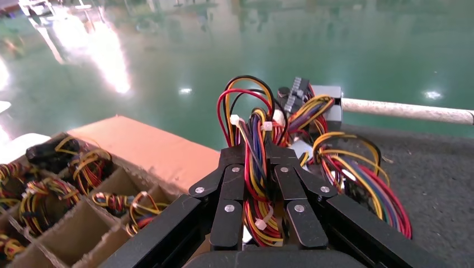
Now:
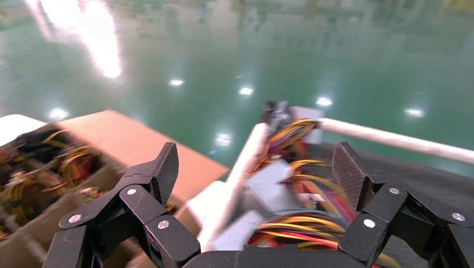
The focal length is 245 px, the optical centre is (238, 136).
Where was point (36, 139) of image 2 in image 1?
[46, 149]
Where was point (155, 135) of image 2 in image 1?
[168, 135]
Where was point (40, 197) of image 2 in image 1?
[53, 208]
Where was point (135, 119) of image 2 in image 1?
[146, 123]
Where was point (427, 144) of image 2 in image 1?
[462, 113]
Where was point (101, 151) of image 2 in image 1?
[112, 155]
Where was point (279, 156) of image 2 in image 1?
[299, 135]
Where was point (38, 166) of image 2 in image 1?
[49, 176]
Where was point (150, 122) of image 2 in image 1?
[163, 127]
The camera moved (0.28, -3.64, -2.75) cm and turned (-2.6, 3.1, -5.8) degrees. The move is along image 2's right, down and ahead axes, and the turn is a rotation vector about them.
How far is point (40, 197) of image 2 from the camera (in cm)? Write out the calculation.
In image 1: (53, 208)
Lens distortion: small
Corrected for the turn = (53, 208) rotated by (2.6, -3.1, 5.8) degrees = (27, 179)
Disparity in y = 179 - 197 = -18 px
Pixels from centre = 179 - 136 = 43 px
Depth = (focal length × move down - pixels from centre × move ahead) / disparity = (245 × (-3.64) - 43 × (-2.75)) / (-18) = (-891.8 - (-118.25)) / (-18) = -773.55 / (-18) = 43.0 cm
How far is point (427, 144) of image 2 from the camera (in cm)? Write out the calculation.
In image 1: (462, 113)
Lens distortion: small
Corrected for the turn = (462, 113) rotated by (2.6, -3.1, 5.8) degrees = (441, 124)
Disparity in y = 124 - 144 = -20 px
Pixels from centre = 124 - 136 = -12 px
Depth = (focal length × move down - pixels from centre × move ahead) / disparity = (245 × (-3.64) - (-12) × (-2.75)) / (-20) = (-891.8 - 33) / (-20) = -924.8 / (-20) = 46.2 cm
